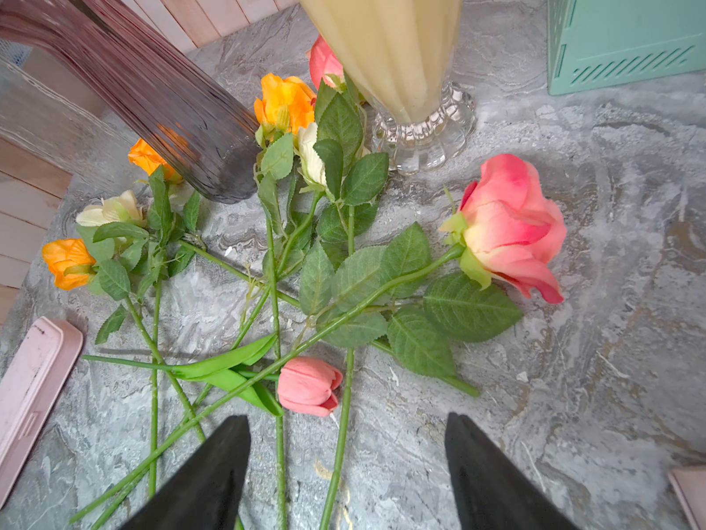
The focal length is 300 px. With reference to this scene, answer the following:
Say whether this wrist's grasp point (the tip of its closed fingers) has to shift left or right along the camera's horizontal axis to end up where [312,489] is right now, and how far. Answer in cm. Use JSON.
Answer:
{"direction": "left", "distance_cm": 2.9}

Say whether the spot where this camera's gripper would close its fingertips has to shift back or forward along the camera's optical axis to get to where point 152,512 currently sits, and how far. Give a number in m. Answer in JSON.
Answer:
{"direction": "back", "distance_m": 0.041}

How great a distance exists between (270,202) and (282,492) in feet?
0.705

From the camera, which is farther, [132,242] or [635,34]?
[132,242]

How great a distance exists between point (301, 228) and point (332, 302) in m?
0.082

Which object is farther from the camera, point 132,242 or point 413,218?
point 132,242

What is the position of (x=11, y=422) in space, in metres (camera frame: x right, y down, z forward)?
(-0.399, 0.172, 0.341)

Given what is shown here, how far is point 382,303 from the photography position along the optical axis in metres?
0.221

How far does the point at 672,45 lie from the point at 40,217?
905 mm

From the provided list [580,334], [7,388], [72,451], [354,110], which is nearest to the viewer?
[580,334]

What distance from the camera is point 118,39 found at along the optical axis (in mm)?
208

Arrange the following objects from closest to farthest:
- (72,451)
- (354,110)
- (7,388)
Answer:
(354,110) < (72,451) < (7,388)

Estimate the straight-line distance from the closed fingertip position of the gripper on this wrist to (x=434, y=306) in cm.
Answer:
12.0

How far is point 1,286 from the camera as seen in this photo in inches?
20.72

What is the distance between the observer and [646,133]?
20.1 centimetres

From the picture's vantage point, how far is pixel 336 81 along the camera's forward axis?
10.61 inches

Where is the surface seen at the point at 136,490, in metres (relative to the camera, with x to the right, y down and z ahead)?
(-0.204, 0.198, 0.277)

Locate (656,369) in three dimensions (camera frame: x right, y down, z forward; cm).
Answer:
(16.5, 5.2, 16.3)

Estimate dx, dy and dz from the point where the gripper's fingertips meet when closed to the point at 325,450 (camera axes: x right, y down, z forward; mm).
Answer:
(-20, 79, 125)

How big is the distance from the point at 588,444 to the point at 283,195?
1.005 ft

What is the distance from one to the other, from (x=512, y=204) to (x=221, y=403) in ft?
0.835

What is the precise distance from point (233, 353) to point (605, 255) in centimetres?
28.2

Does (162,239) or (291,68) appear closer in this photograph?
(162,239)

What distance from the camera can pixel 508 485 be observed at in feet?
0.223

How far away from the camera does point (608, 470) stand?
0.521 feet

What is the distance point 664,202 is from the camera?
185 mm

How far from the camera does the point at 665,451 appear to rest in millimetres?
153
